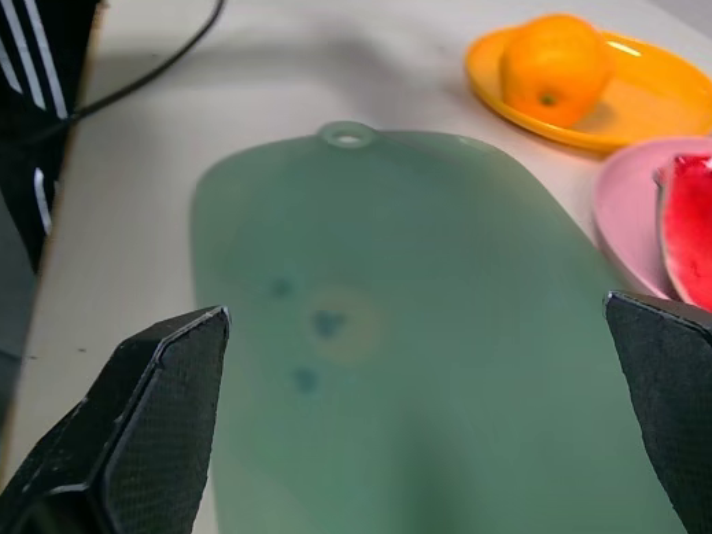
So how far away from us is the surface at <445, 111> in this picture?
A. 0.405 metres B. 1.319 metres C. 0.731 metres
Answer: A. 0.405 metres
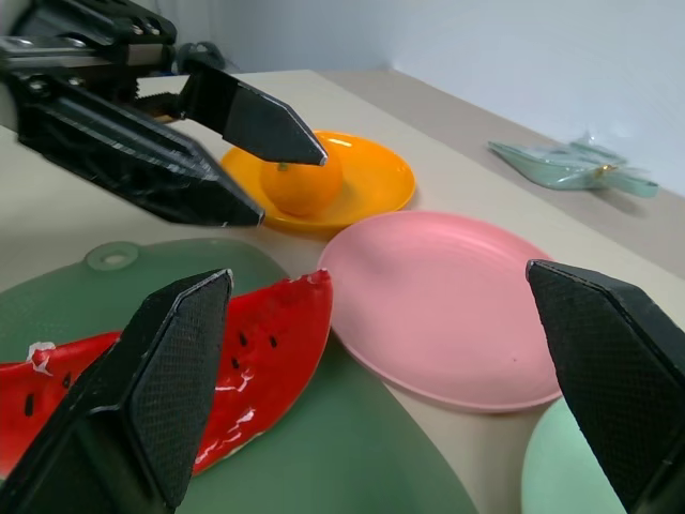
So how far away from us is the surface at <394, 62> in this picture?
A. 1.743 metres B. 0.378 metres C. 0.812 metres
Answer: C. 0.812 metres
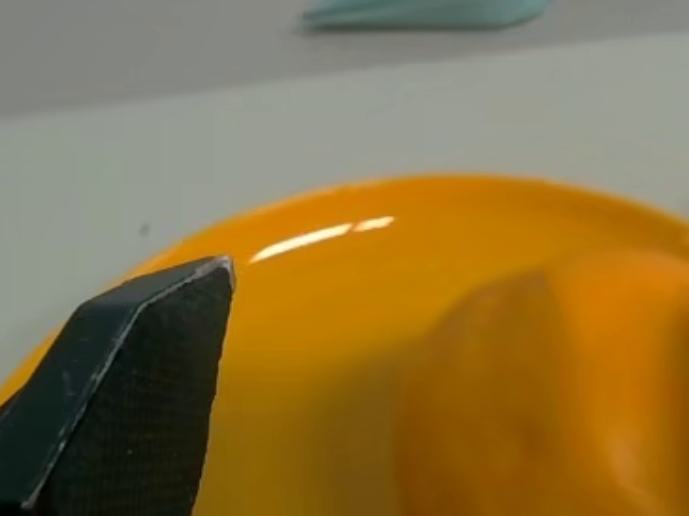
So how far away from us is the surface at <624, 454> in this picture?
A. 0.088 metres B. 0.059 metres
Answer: A. 0.088 metres
